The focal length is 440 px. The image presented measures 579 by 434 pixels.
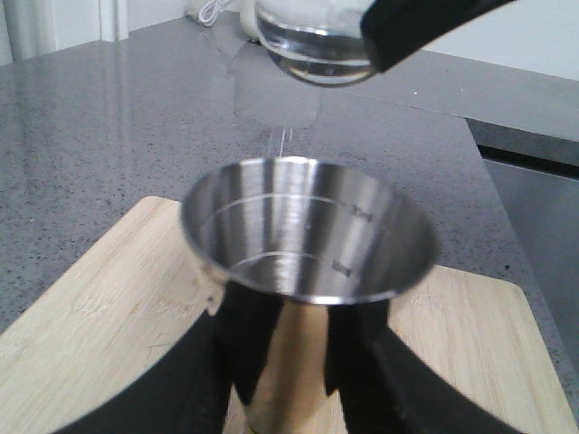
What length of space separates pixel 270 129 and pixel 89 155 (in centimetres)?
21.4

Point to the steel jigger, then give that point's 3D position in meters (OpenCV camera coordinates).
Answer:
(308,231), at (0.005, 0.008, 0.111)

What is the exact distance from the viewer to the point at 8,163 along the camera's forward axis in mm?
382

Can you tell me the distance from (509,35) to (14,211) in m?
1.207

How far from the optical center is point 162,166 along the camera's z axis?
421 millimetres

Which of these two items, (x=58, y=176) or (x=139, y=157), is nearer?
(x=58, y=176)

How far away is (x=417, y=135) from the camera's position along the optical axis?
618mm

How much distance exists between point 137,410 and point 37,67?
0.654 metres

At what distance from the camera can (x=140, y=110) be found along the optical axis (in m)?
0.531

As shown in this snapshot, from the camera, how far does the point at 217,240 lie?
0.329 ft

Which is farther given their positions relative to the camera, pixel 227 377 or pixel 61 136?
pixel 61 136

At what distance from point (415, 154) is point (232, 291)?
0.514 m

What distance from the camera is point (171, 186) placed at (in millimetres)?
392

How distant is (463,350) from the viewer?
25.2 centimetres

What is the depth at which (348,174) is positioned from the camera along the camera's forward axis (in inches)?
4.05

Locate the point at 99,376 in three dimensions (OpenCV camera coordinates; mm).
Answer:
(-86, 81, 204)

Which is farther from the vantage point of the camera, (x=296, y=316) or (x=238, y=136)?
(x=238, y=136)

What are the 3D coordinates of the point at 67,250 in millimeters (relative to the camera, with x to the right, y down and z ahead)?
(-148, 35, 299)
